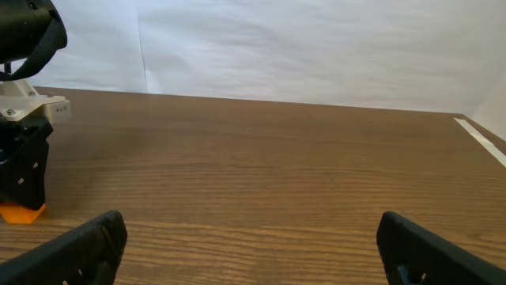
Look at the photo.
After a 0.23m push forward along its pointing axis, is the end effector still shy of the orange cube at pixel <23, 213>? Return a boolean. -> false
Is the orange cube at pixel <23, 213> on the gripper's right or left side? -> left
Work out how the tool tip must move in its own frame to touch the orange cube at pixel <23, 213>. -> left 0.256m; down 0.127m; forward 0.137m
